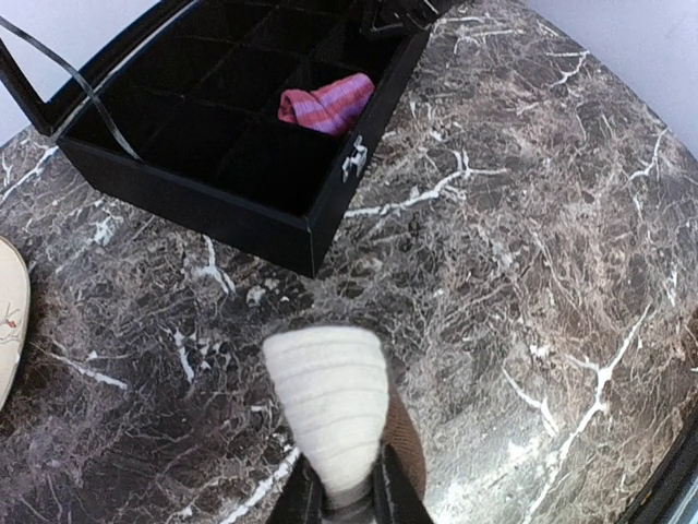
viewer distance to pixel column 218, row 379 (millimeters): 246
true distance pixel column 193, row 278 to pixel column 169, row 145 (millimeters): 114
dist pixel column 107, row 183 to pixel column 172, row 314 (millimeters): 132
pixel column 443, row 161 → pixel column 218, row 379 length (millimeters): 264
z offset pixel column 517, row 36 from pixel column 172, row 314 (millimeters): 172
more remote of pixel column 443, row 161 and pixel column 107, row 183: pixel column 443, row 161
